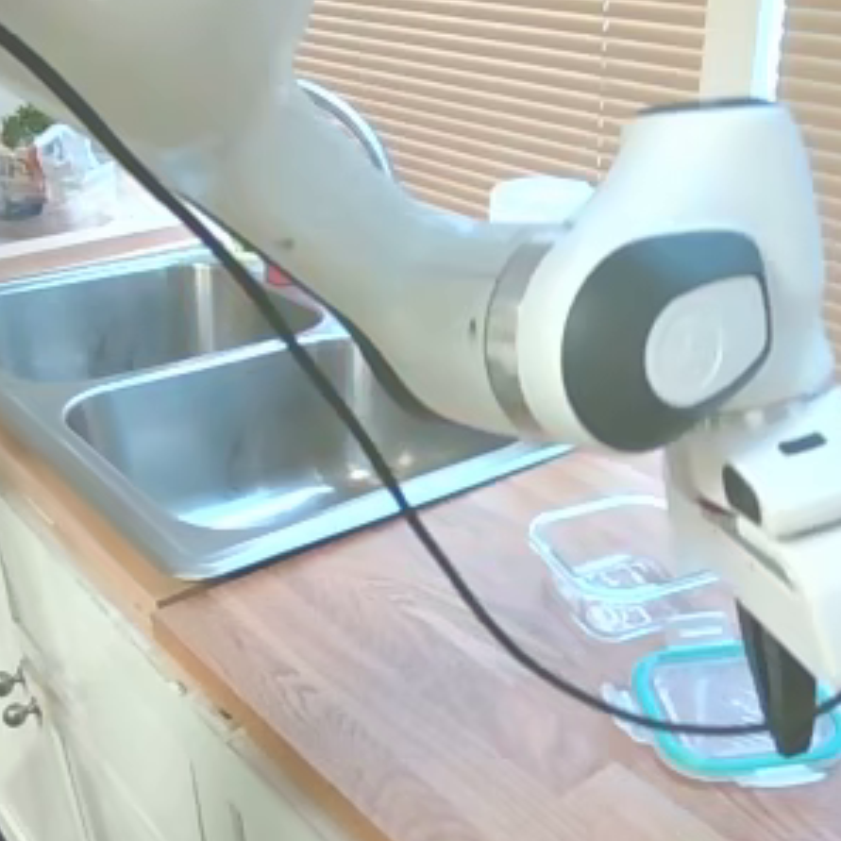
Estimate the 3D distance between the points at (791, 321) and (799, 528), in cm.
9.2
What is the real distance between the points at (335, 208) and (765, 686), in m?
0.348
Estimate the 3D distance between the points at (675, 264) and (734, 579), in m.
0.218
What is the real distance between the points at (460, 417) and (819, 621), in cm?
18.5
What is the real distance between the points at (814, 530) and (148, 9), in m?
0.333
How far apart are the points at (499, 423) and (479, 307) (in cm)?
5.4
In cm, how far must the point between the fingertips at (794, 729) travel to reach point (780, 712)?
2.9
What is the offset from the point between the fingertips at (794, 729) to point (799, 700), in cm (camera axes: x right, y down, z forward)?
-0.3, -1.9, -2.2
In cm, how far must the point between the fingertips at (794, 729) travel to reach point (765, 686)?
3.4
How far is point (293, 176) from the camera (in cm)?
44.6
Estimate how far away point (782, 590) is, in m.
0.532
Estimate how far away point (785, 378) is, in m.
0.506
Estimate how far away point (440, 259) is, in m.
0.498
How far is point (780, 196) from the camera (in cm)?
47.4
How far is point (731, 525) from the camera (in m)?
0.584
